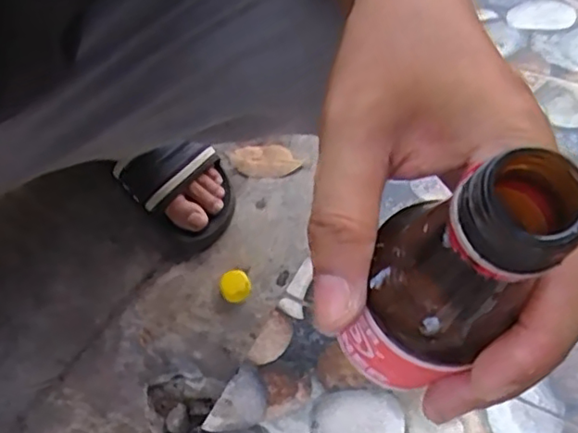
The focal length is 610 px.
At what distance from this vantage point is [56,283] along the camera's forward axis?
0.639 metres

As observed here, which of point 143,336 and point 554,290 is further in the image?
point 143,336

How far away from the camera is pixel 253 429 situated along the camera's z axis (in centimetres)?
52.8

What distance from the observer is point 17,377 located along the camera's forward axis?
1.919 feet

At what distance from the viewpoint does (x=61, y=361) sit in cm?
59.9

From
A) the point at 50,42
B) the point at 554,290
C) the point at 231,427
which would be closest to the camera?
the point at 554,290

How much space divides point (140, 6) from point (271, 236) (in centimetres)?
32.5

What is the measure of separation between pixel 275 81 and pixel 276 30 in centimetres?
3.2

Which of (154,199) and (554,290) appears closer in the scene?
(554,290)

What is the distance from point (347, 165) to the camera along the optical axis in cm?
18.4

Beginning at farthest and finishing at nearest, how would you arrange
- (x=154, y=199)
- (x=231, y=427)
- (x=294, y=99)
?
(x=154, y=199), (x=231, y=427), (x=294, y=99)

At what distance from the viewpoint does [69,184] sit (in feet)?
2.256

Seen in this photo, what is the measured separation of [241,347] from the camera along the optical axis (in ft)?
1.915

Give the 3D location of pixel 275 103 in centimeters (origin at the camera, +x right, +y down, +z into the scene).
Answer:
(-0.9, -7.5, 40.1)

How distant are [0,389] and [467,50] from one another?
1.813 ft

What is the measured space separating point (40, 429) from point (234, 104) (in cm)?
36.1

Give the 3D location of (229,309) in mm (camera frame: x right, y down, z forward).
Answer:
(-60, 94, 609)

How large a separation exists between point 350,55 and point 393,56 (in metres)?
0.017

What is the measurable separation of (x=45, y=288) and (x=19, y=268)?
1.51 inches

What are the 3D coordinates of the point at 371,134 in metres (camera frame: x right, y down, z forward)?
(0.026, -0.025, 0.187)

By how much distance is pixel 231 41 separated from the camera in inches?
14.66

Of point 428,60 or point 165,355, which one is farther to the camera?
point 165,355

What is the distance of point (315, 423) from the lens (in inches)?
20.73
